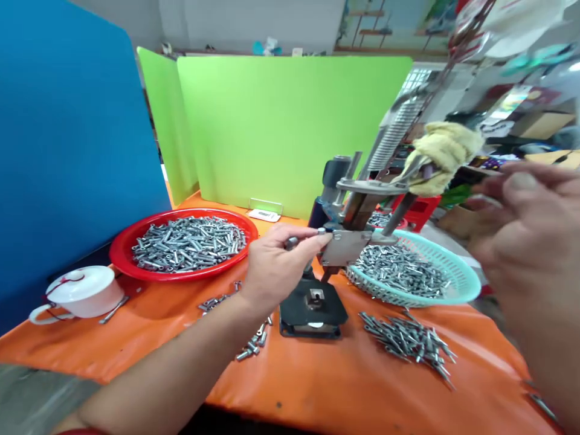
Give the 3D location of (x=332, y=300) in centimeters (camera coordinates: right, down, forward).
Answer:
(8.8, 23.5, 41.6)

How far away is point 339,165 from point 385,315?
42.8cm

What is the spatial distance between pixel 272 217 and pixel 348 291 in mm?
422

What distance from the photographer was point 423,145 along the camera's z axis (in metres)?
0.211

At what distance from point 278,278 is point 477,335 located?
527mm

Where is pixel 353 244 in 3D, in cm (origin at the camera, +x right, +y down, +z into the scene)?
(8.3, 4.9, 26.7)

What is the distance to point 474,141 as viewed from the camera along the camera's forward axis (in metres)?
0.203

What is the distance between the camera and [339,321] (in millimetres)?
386

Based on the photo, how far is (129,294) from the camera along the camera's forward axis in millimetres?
378

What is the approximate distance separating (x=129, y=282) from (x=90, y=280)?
0.415 ft

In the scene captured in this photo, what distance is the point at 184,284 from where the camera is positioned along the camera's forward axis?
41.8cm

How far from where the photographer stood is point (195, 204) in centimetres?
79.0

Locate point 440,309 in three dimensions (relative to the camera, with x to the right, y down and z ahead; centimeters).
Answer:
(33.3, 27.5, 47.2)

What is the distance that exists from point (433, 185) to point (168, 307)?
52.3cm

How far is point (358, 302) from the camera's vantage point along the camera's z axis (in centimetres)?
46.0

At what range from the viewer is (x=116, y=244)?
382 millimetres

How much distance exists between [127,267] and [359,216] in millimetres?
451

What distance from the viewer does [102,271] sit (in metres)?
0.311
